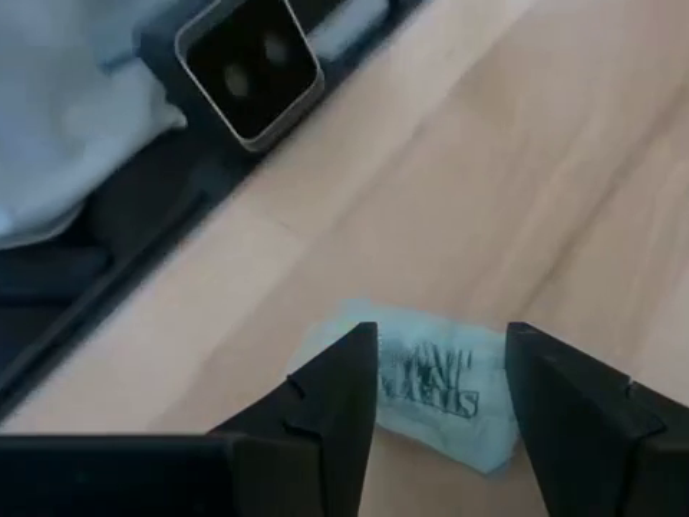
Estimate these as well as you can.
> Report fingertip-to-small creased paper packet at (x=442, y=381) range.
1.3 centimeters
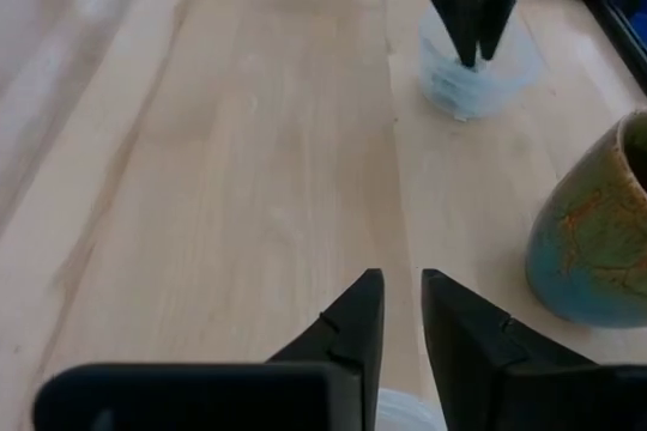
> Report fingertip-to-brown-green mug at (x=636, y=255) range.
[a] 38.9 centimeters
[b] 7.4 centimeters
[c] 22.3 centimeters
[d] 12.8 centimeters
d
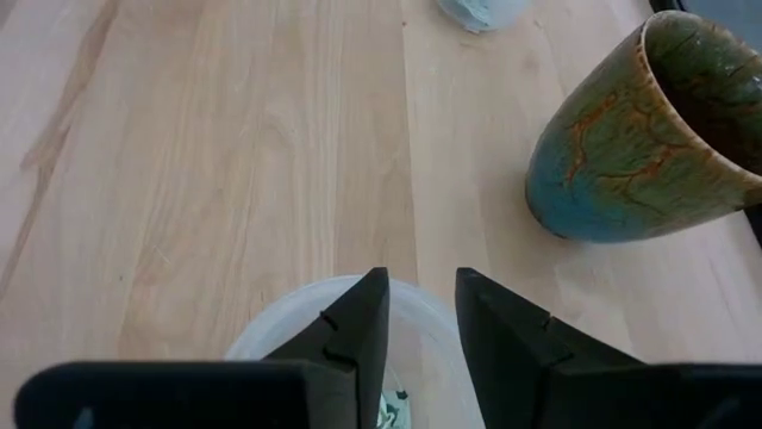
> Report fingertip-to-brown-green mug range.
[a] 12.9 centimeters
[b] 25.4 centimeters
[c] 6.6 centimeters
a
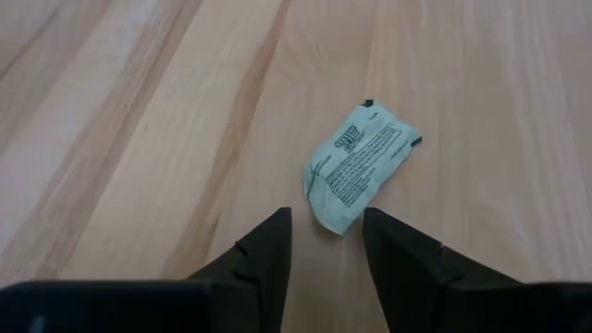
> Report fingertip-to-small creased paper packet range.
2.8 centimeters
